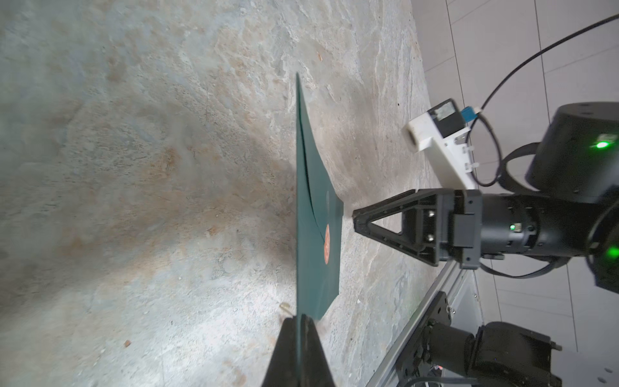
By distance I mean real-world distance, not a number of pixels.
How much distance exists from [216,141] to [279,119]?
72 millimetres

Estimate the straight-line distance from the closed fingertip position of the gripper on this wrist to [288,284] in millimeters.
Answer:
129

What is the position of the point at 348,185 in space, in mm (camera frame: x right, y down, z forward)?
(62, -20, 289)

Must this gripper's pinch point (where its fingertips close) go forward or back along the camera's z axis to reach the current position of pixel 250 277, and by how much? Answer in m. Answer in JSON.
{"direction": "forward", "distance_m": 0.101}

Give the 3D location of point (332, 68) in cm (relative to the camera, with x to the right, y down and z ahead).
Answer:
(4.1, -16.4, 28.4)

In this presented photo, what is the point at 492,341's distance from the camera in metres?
0.311

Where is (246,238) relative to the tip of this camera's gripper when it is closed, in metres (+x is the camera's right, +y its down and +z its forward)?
(-0.050, -0.019, 0.100)

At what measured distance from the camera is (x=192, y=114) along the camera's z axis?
17.4 centimetres

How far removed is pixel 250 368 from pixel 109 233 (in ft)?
0.496

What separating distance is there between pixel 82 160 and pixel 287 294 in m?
0.185

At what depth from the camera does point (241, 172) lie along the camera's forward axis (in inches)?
7.74

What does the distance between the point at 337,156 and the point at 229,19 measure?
0.565 ft

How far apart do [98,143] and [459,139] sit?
0.307m

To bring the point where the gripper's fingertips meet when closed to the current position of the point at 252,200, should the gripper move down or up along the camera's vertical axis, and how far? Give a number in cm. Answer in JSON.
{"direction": "up", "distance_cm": 5.1}

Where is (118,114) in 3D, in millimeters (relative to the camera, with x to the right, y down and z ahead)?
(-123, -55, 145)

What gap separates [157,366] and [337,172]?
0.785ft

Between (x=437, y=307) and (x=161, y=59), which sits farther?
(x=437, y=307)

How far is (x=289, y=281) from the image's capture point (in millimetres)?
222

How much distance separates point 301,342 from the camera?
0.076 meters

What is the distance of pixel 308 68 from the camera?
25.7 cm

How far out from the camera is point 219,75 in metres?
0.190

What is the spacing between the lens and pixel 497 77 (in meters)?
0.448

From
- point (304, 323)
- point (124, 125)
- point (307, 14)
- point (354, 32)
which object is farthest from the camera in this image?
point (354, 32)

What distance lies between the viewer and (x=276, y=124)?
0.223 m

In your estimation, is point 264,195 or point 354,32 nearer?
point 264,195

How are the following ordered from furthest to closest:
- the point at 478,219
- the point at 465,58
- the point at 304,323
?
the point at 465,58, the point at 478,219, the point at 304,323

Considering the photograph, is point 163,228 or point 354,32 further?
point 354,32
